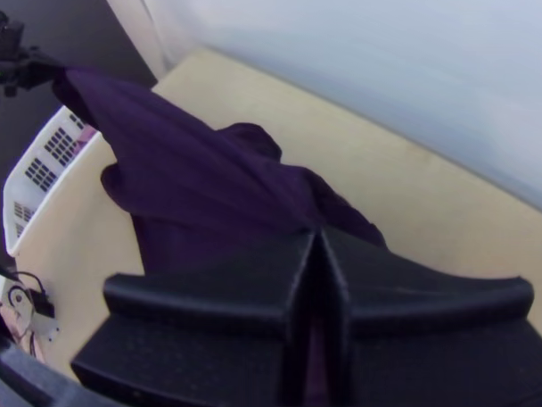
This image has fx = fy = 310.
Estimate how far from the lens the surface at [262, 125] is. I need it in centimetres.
49.9 cm
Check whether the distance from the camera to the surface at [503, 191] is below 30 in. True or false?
true
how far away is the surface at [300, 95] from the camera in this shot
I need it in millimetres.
503 mm
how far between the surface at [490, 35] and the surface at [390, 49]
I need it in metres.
0.146 m
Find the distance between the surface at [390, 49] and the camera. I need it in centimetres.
34.5 cm
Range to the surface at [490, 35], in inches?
8.7 in
